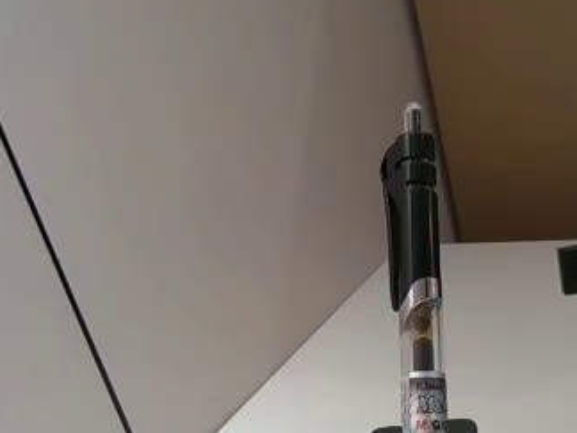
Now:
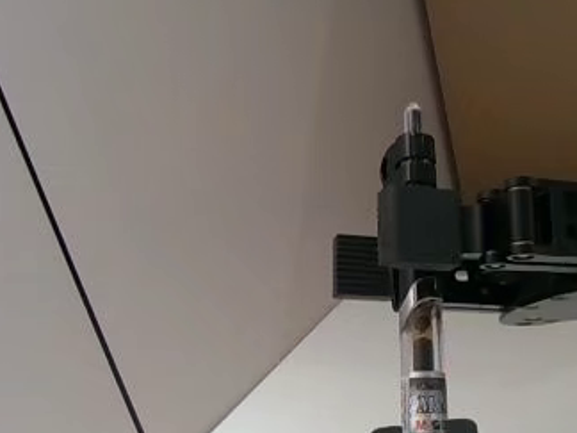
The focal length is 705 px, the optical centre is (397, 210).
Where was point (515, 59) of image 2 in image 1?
[511, 63]
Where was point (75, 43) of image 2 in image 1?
[64, 48]
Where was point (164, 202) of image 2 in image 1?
[156, 208]
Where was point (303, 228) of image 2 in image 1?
[299, 235]
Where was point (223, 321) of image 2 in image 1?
[218, 329]
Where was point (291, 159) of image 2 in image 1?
[285, 165]
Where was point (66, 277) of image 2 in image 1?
[56, 285]
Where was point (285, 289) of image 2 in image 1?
[281, 296]
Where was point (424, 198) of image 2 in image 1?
moved
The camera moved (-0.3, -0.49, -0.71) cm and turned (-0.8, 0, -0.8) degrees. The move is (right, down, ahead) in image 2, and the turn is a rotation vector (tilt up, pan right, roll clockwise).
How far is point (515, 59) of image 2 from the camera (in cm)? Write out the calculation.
Same point in image 1: (511, 63)
Lens distortion: small
Corrected for the turn = (511, 63) rotated by (0.8, 0, 0.8) degrees = (513, 54)
Parallax in y = 54 - 59 = -5 px, too small to triangulate
Depth: about 83.7 cm
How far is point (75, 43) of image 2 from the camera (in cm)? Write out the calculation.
Same point in image 1: (64, 48)
Lens distortion: small
Corrected for the turn = (64, 48) rotated by (0.8, 0, 0.8) degrees = (65, 33)
Parallax in x = 65 - 75 = -10 px
Pixels from centre = 65 - 397 = -332 px
Depth = (focal length * move right - pixels from centre * move ahead) / parallax = (705 * (-0.3) - (-332) * (-0.71)) / (-10) = (-211.5 - 235.72) / (-10) = -447.22 / (-10) = 44.7 cm
